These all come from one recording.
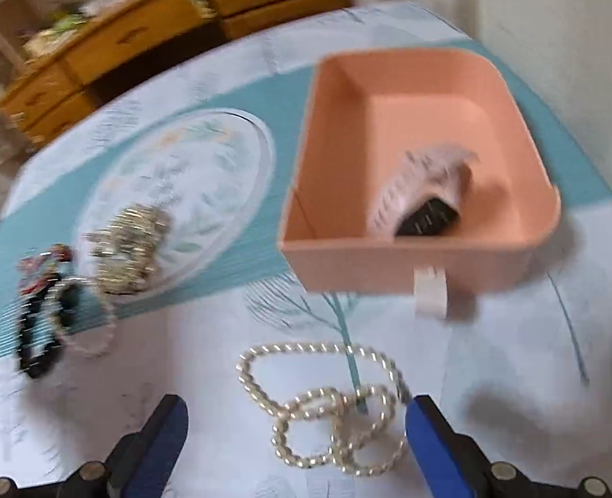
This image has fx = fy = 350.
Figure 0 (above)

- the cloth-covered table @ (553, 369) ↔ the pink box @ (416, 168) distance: 12 cm.
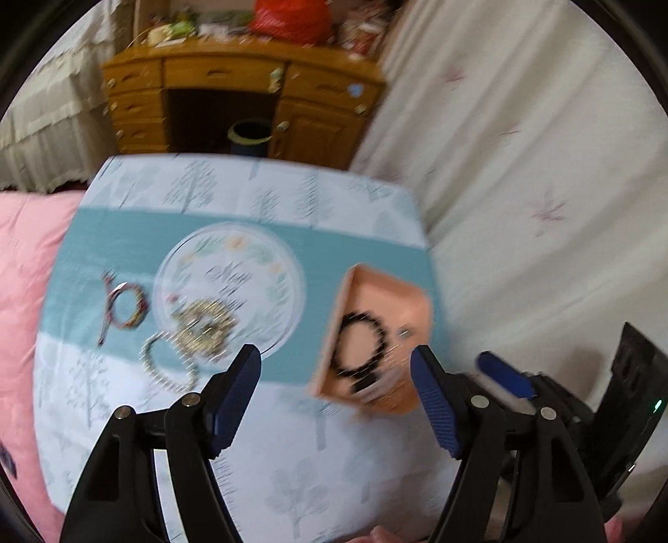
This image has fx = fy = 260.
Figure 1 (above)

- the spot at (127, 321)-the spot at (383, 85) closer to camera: The spot at (127, 321).
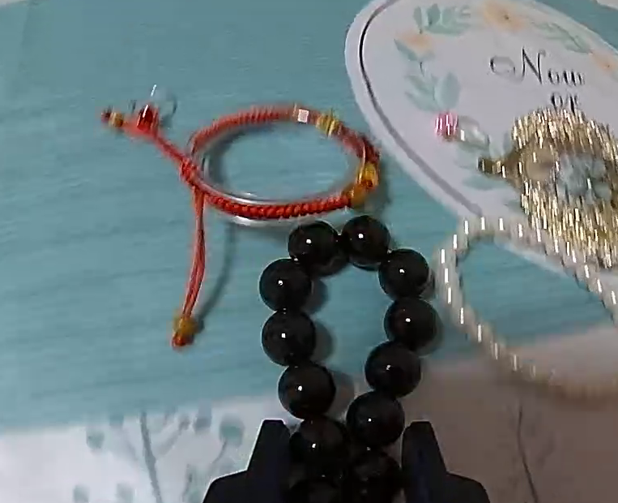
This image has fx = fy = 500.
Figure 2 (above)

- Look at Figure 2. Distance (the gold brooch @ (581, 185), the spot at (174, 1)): 20 cm.
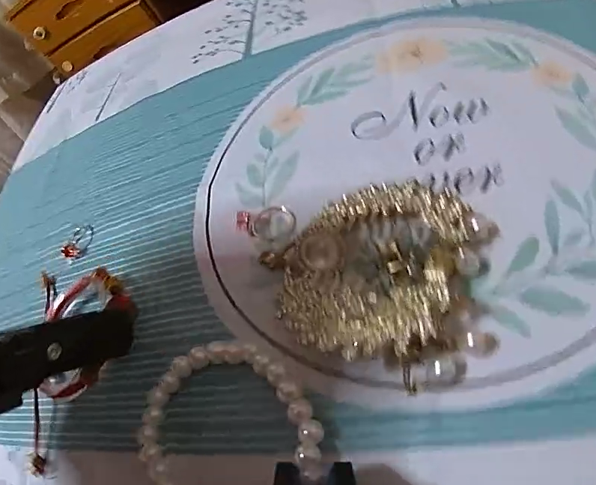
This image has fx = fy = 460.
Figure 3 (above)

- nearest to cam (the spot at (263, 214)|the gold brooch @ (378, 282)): The gold brooch @ (378, 282).
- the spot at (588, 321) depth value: 12 cm.
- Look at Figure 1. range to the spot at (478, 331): 35 cm.
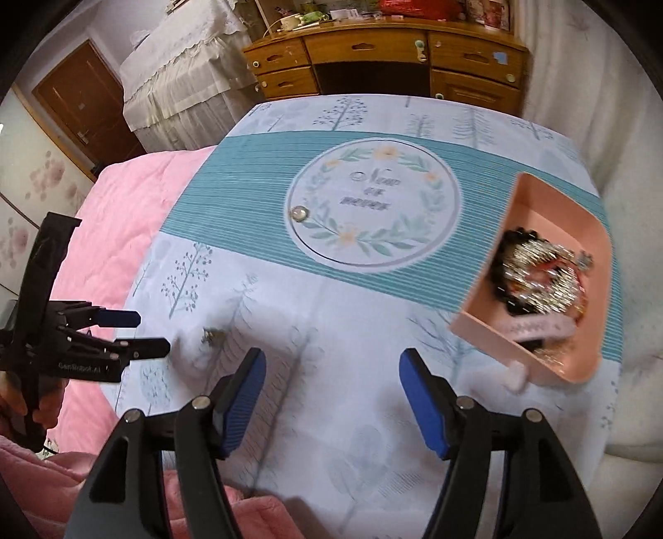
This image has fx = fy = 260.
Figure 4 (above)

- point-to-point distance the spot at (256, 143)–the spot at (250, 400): 41 cm.
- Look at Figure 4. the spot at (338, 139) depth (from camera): 32 cm.
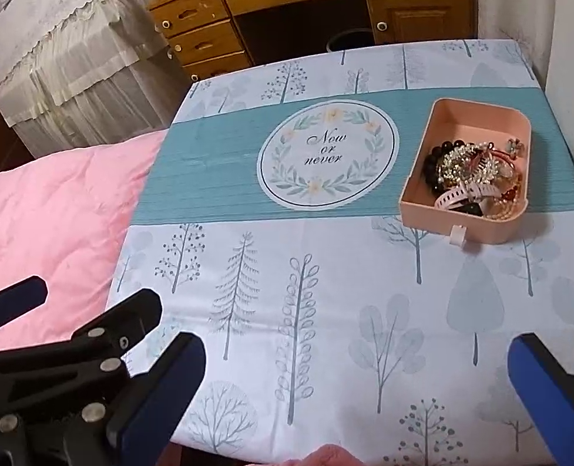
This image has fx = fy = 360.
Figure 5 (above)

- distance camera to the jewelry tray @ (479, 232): 33 cm.
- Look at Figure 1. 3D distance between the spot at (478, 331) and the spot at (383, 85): 84 cm.
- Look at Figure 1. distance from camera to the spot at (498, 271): 30 cm.
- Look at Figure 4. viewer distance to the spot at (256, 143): 37 cm.
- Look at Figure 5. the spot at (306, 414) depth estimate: 33 cm.
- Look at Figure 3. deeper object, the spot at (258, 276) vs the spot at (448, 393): The spot at (258, 276).
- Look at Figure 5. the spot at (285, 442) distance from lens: 32 cm.
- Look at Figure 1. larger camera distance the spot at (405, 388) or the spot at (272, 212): The spot at (272, 212).
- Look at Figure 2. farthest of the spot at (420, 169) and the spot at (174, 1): The spot at (174, 1).
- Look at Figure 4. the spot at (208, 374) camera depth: 23 cm.
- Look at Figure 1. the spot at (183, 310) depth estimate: 29 cm.
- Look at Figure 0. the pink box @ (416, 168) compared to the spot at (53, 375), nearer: The pink box @ (416, 168).
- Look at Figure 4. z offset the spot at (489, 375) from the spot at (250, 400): 8 cm.
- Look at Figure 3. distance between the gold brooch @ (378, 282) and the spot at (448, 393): 4 cm.
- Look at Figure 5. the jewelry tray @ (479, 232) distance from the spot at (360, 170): 18 cm.
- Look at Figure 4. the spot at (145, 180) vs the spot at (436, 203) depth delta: 49 cm.
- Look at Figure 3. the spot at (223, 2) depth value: 36 cm.
